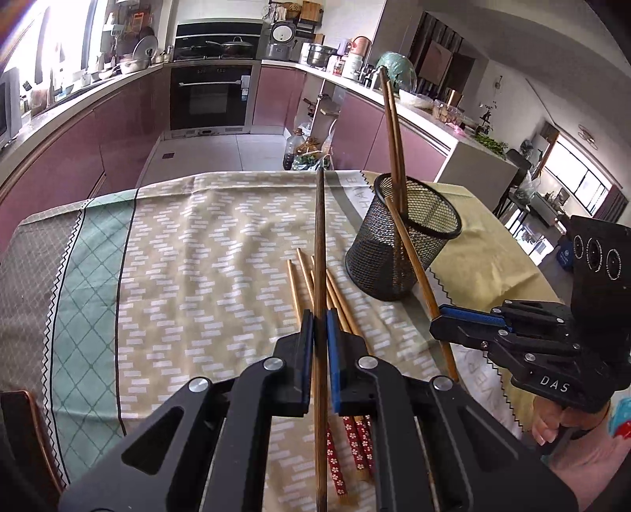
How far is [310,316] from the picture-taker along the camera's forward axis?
4.55 inches

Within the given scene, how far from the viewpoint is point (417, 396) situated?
0.222 feet

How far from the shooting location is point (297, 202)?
313mm

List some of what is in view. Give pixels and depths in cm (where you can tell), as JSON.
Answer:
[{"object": "oven", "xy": [213, 95], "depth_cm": 171.3}, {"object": "dark brown chopstick", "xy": [320, 244], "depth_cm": 15.9}, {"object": "black mesh holder", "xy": [372, 255]}]

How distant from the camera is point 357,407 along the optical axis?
65mm

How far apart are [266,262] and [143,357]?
0.147 metres

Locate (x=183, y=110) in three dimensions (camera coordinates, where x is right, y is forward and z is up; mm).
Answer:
(-1240, 1693, 1334)

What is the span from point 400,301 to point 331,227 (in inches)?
4.71

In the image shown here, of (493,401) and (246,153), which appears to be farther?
(246,153)

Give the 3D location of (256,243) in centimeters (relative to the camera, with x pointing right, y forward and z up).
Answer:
(-6.4, 24.5, 1.1)

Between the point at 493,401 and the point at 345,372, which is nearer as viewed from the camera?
the point at 345,372

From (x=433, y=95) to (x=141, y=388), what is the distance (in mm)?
4201

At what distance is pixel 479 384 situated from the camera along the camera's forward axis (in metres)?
0.184

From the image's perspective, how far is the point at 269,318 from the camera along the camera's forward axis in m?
0.196

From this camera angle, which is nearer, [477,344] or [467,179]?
[477,344]

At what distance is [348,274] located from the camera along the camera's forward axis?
9.82 inches

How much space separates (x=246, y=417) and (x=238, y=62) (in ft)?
7.874

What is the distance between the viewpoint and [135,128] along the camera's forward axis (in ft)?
3.547
